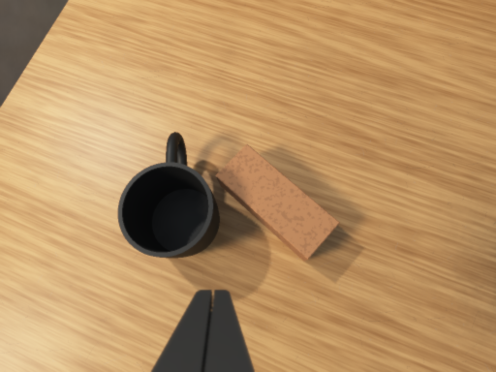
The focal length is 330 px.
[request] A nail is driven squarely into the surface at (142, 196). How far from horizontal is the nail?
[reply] 3 deg
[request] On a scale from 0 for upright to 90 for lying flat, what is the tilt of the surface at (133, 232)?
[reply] 2 deg
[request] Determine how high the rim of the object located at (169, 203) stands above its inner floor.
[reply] 0.061 meters
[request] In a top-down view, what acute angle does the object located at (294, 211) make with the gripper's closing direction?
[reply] 43 deg
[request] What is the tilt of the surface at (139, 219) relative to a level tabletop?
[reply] 86 deg
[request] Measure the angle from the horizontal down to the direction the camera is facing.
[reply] 74 deg
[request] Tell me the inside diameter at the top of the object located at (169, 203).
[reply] 0.070 meters
